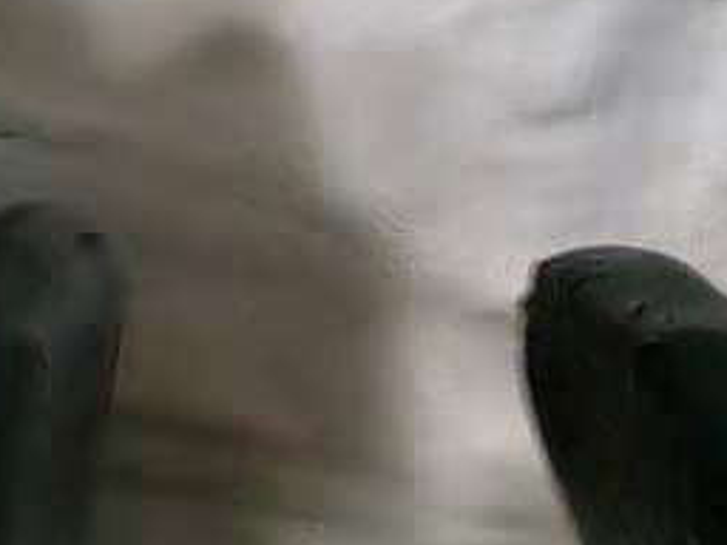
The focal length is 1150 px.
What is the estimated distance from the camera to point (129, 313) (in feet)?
0.402

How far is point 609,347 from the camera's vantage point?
0.278 ft

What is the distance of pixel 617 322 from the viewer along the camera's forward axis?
0.086m

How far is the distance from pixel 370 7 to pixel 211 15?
2.5 centimetres

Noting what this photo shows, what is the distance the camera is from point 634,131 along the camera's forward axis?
0.179 m

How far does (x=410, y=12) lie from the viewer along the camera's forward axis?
16.9 centimetres

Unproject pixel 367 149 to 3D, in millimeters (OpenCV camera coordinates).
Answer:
(0, -17, 157)

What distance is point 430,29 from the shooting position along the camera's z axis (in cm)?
17.0

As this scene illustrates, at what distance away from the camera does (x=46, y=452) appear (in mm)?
70

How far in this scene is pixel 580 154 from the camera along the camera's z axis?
0.173m

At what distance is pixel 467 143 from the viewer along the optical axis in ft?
0.540

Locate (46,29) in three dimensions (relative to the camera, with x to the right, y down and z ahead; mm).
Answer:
(-41, -31, 142)

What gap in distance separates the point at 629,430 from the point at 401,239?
0.243ft

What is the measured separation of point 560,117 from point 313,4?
4.1cm

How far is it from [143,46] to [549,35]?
0.214 feet

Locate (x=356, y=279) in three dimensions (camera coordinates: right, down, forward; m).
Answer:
(-0.001, 0.001, 0.143)
